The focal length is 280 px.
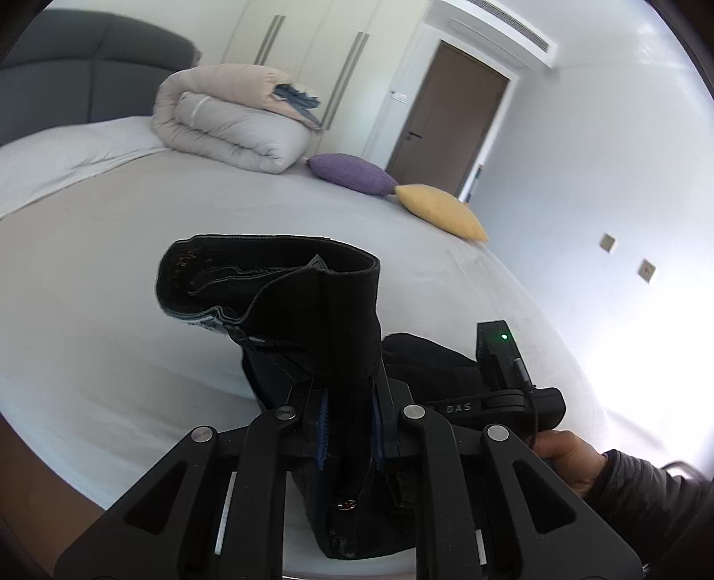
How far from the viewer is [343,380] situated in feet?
0.306

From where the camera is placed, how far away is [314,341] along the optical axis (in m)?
0.089

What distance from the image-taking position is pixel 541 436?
0.640 ft

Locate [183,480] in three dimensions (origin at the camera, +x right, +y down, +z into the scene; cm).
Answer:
(-4.1, 4.6, 4.9)

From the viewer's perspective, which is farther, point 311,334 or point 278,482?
point 311,334

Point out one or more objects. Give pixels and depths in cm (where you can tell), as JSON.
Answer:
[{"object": "purple cushion", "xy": [353, 174], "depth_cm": 119.7}, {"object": "yellow cushion", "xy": [440, 214], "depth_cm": 115.5}, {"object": "duvet", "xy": [232, 121]}, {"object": "bed", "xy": [112, 277]}, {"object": "pants", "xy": [308, 308]}]

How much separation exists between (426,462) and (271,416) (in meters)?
0.047

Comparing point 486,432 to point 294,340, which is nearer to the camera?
point 486,432

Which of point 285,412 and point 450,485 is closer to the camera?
point 450,485

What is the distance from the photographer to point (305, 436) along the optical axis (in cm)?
7.4

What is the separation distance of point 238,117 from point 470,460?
123.1 cm

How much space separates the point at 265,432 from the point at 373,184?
127.0 centimetres

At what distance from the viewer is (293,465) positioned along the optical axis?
2.64 inches

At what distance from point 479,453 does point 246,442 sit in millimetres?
65

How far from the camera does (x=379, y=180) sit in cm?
121.4

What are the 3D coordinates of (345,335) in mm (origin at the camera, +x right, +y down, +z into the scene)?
(-1, 12, 84)

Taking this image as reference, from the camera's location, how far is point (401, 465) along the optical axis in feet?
0.220

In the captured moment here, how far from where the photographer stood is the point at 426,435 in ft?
0.226
